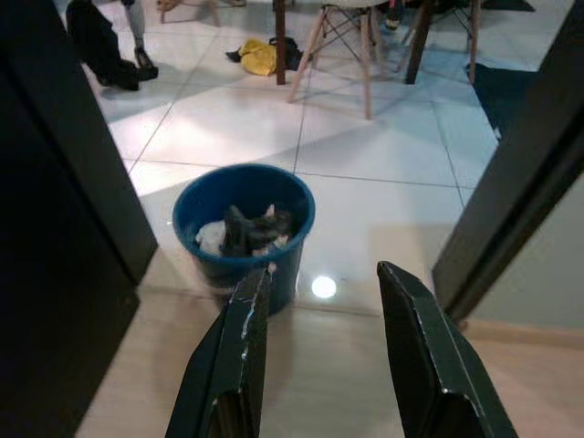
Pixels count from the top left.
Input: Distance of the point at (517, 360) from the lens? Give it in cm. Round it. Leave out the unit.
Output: 82
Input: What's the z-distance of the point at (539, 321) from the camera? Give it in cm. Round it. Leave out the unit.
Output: 78
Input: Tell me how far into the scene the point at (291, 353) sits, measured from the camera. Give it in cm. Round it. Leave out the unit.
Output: 82
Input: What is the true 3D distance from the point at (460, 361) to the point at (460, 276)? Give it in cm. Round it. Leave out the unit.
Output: 81
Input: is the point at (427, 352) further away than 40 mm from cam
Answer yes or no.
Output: yes
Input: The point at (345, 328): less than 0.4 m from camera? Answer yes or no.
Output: no
